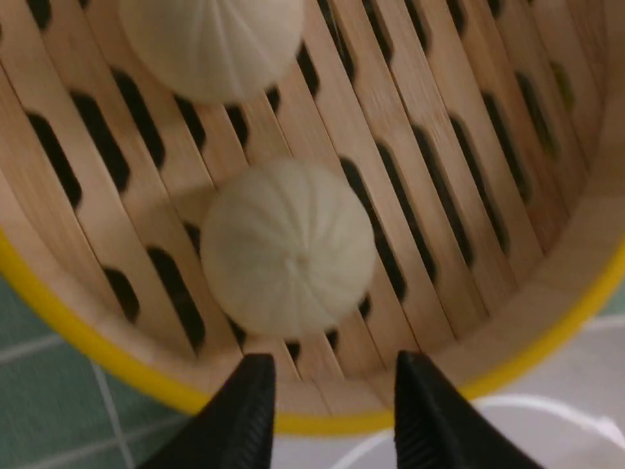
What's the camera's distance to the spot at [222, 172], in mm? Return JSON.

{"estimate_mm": 192}

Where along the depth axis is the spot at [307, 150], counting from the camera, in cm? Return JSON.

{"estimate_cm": 20.2}

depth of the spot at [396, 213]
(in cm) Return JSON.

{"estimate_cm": 20.6}

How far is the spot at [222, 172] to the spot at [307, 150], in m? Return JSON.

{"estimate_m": 0.031}

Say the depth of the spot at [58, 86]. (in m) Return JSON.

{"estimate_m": 0.177}

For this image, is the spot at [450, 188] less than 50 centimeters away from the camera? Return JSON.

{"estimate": true}

